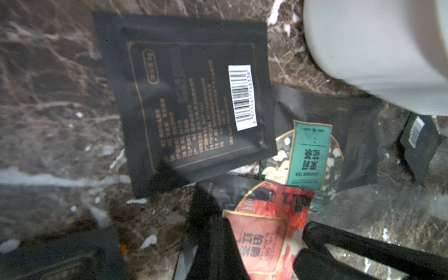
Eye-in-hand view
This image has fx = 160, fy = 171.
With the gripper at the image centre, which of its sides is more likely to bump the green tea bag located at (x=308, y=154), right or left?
right
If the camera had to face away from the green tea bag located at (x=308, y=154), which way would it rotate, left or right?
left
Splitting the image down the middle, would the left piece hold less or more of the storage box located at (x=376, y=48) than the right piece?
less
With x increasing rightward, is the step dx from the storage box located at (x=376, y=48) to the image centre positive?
no
